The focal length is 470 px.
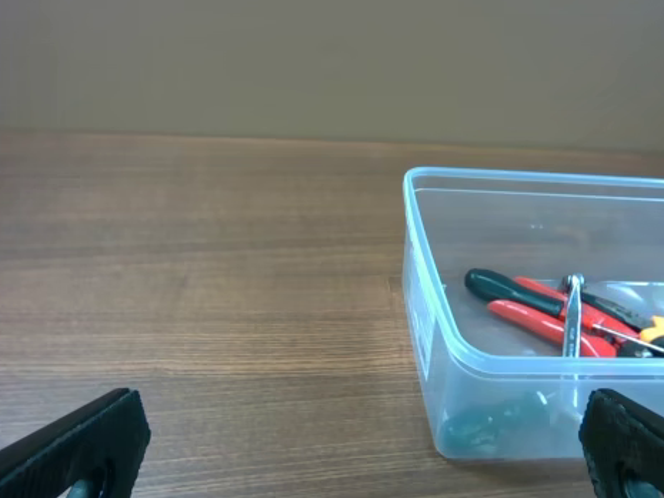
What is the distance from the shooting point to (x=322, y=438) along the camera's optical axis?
0.876ft

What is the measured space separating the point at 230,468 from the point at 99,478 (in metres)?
0.183

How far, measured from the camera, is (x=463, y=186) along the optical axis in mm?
333

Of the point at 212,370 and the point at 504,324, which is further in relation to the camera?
the point at 504,324

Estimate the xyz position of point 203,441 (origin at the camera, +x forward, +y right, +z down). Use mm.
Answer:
(265, -71, 108)

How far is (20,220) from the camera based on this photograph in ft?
1.427

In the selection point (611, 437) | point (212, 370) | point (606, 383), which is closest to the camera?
point (611, 437)

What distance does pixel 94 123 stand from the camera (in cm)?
59.3

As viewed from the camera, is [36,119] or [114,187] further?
[36,119]

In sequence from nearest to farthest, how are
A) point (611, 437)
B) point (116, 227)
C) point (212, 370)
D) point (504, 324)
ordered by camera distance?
point (611, 437) → point (212, 370) → point (504, 324) → point (116, 227)

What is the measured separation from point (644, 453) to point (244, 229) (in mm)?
391

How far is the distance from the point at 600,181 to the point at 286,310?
25.7 cm

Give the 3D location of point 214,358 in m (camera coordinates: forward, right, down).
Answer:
(0.312, -0.076, 0.072)

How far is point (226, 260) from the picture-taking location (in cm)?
39.7

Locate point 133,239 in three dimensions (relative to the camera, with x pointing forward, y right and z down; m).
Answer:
(0.417, -0.172, -0.009)

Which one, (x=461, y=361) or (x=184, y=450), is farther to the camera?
(x=184, y=450)

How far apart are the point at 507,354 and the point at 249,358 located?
7.05 inches

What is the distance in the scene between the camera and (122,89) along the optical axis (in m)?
0.569

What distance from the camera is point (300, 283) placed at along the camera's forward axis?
0.376 metres

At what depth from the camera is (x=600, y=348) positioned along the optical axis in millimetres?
300

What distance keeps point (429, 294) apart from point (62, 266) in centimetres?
30.5

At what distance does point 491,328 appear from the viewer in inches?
13.36

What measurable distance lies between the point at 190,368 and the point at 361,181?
29.4 cm
